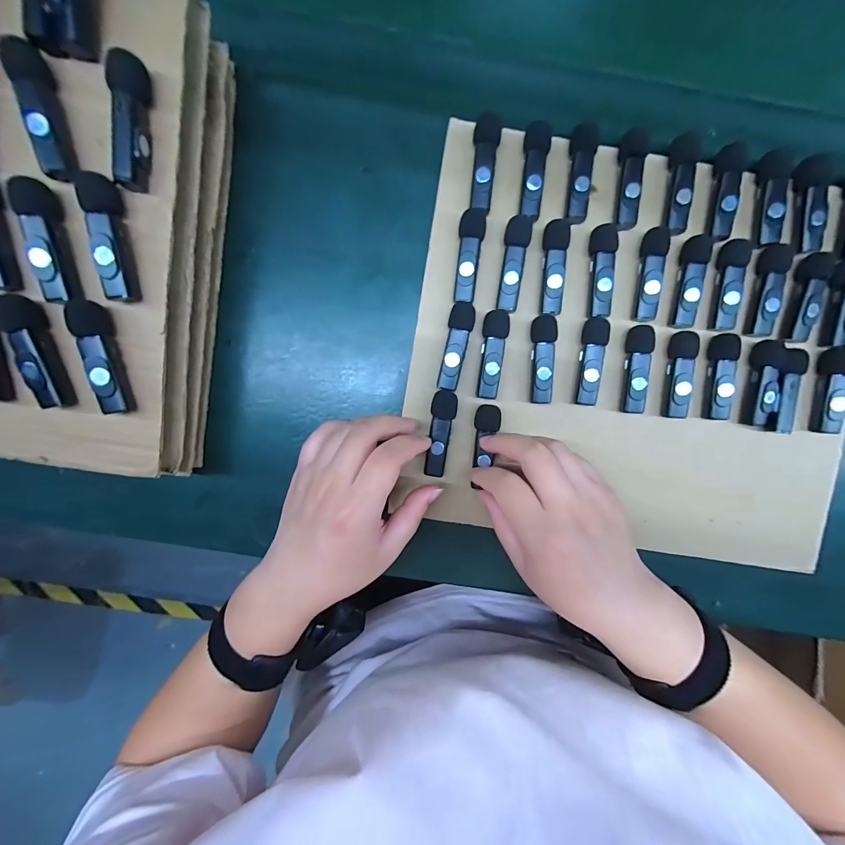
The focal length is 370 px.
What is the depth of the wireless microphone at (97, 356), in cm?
21.5
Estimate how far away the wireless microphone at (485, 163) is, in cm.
26.1
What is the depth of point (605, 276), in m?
0.265
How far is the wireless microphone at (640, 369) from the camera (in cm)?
27.8
